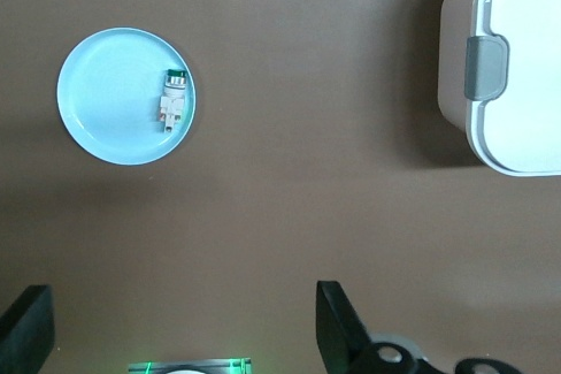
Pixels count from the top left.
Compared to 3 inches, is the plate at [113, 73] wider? yep
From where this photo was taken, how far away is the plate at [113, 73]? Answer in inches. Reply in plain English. It's roughly 23.6 inches from the lens.
